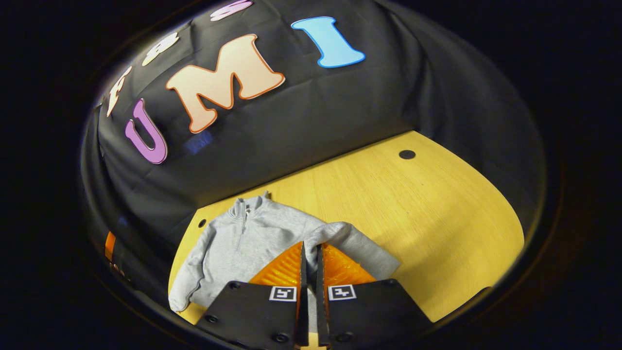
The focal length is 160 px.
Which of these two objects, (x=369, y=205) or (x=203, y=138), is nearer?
(x=369, y=205)

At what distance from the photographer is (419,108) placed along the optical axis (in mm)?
473

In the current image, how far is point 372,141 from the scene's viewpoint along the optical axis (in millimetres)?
550

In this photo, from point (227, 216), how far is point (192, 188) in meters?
0.28

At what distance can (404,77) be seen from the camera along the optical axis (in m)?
0.39

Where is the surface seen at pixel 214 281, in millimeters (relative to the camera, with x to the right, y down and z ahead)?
(-257, 306, 258)

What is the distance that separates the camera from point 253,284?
64 mm

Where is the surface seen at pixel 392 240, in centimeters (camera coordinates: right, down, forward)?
(15.9, 13.7, 25.5)

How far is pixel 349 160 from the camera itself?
0.54 m

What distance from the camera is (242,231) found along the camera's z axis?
0.41 metres

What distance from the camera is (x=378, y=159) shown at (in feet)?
1.57

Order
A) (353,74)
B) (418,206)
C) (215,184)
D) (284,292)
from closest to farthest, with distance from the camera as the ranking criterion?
(284,292)
(418,206)
(353,74)
(215,184)

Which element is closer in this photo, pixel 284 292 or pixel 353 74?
pixel 284 292

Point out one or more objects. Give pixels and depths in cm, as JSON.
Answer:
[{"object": "yellow wooden table", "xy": [418, 214], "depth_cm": 27.3}, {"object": "grey zip-neck sweater", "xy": [243, 238], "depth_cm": 38.5}, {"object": "tabletop", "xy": [407, 154], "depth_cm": 44.0}]

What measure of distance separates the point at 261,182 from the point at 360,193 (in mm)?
393

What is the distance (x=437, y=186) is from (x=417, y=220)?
0.13m

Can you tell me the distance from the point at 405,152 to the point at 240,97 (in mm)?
583

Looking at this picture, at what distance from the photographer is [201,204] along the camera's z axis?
0.65 metres
